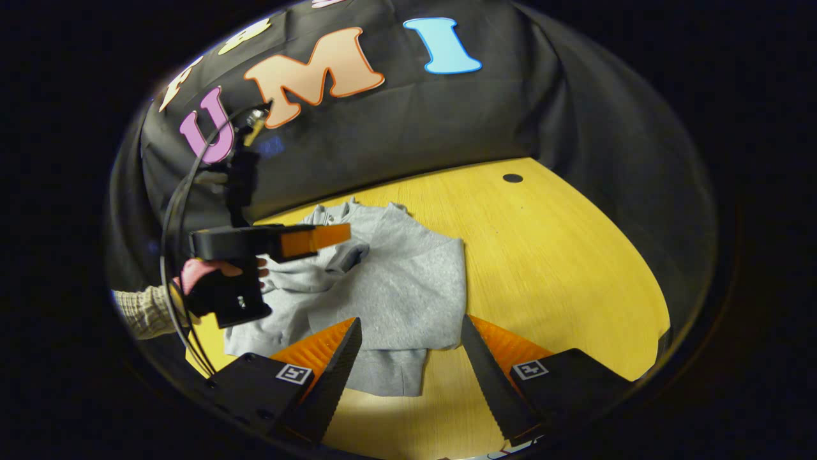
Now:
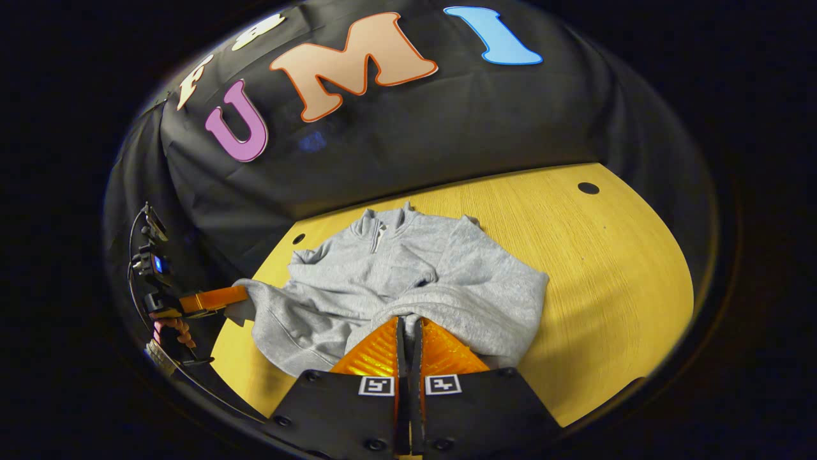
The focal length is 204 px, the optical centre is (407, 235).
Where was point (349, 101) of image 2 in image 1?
[306, 110]
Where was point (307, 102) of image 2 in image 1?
[271, 110]
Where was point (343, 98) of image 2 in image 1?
[301, 107]
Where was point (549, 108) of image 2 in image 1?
[482, 111]
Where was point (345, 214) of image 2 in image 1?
[300, 211]
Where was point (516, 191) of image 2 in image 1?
[446, 184]
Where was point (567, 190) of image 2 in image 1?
[492, 181]
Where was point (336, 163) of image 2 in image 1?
[292, 164]
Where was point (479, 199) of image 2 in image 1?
[413, 192]
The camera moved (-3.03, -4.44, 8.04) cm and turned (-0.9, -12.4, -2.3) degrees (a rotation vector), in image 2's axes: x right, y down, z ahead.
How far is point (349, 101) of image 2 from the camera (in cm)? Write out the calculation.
Same point in image 1: (306, 110)
Lens distortion: too large to triangulate
Estimated depth: about 38.2 cm
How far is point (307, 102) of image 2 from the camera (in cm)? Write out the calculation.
Same point in image 1: (271, 110)
Lens distortion: too large to triangulate
Estimated depth: about 37.0 cm
